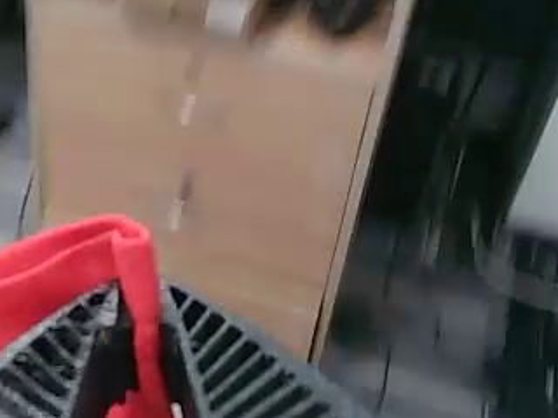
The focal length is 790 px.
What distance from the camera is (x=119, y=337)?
11.9 centimetres

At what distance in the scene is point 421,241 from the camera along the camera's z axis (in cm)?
153.6

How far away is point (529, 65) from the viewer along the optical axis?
1.30 meters

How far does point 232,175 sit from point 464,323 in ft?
1.73

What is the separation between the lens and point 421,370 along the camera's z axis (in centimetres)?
128.3

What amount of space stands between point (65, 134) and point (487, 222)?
852 millimetres

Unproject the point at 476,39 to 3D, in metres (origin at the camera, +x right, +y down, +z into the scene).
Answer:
(0.314, -0.272, 1.295)

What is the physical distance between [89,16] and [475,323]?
809 millimetres

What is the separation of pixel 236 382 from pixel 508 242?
1494 millimetres

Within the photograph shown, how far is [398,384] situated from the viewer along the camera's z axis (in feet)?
4.13

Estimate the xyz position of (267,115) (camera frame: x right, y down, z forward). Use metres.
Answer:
(-0.014, -0.119, 1.005)

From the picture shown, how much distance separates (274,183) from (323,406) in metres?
0.97

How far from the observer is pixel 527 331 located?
1.35 metres

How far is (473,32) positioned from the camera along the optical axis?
1290 millimetres

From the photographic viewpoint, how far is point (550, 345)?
1322 millimetres

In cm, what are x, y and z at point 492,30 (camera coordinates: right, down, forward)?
(33.4, -28.2, 128.2)

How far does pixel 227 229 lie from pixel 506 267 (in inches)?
23.51

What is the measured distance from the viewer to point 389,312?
1.38 metres
